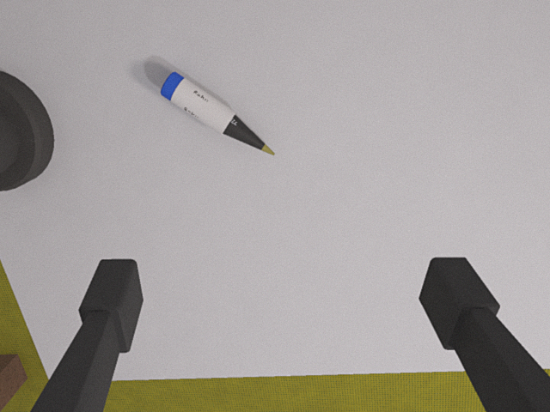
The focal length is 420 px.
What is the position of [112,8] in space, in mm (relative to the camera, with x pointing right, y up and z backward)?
(-109, 133, -272)

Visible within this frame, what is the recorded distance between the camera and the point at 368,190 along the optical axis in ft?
1.013

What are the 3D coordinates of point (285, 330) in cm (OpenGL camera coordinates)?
(0.9, -10.7, -35.9)

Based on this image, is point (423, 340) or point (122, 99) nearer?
point (122, 99)

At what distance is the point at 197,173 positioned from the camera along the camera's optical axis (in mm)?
311

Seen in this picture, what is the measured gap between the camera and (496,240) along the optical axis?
12.50 inches

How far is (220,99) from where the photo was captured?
29.0cm

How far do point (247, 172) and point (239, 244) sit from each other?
6.1 centimetres

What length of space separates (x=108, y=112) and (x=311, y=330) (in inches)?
9.44

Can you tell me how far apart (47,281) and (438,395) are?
131.9 centimetres

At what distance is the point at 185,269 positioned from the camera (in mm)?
343

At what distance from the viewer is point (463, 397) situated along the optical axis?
1333 mm

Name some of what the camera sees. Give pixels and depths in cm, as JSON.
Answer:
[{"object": "marker", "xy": [210, 111], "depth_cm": 27.5}]

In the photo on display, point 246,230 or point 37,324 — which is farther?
point 37,324

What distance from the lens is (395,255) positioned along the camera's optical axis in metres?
0.327

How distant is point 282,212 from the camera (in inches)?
12.56

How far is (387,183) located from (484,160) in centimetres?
6.5

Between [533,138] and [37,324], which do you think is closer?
[533,138]
